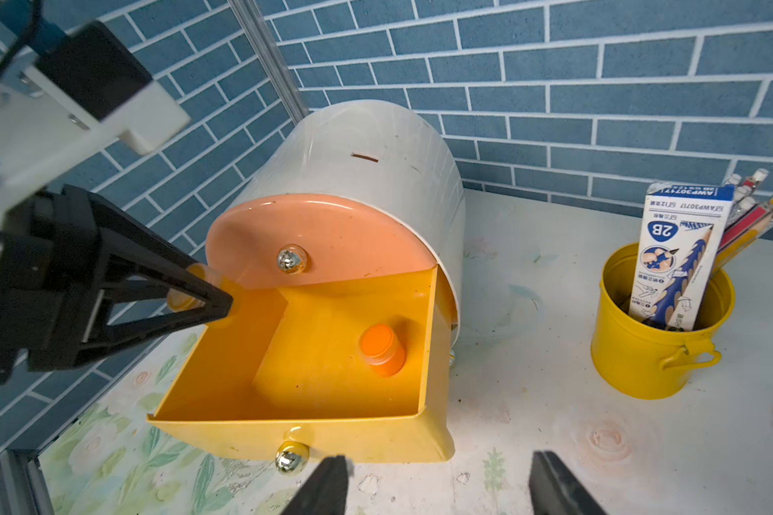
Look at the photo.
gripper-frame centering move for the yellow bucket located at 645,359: right by 18.5 centimeters, down by 10.2 centimeters
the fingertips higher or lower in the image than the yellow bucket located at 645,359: lower
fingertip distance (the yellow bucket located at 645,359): 27.0 centimeters
